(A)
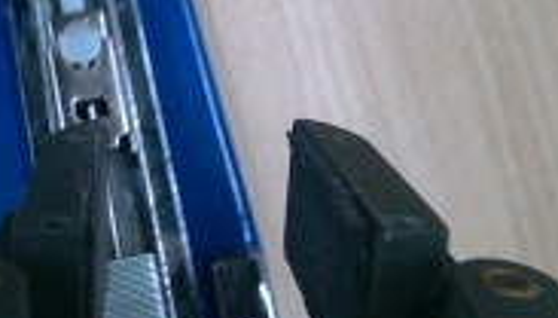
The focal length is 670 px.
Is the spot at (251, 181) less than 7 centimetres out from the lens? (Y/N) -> N
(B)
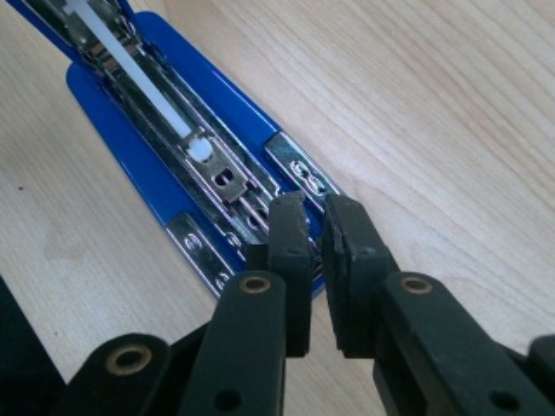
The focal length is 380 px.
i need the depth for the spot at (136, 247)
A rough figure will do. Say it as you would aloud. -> fourteen centimetres
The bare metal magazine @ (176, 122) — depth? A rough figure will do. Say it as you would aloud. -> thirteen centimetres
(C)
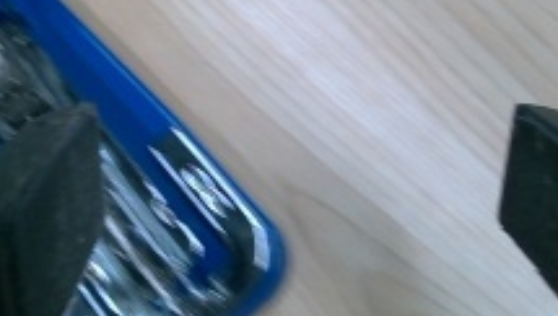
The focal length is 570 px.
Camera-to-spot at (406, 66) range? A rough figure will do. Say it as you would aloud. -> seventeen centimetres
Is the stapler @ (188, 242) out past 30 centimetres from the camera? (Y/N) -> N
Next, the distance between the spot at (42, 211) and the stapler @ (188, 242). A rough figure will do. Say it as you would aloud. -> eight centimetres
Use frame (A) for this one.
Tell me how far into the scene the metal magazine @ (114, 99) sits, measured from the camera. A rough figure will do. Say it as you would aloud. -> eleven centimetres
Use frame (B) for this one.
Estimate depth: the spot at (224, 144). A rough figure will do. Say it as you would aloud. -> fourteen centimetres
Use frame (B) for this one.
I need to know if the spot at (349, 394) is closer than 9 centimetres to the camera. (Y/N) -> N
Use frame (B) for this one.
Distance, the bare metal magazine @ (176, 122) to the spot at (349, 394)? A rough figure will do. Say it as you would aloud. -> eleven centimetres
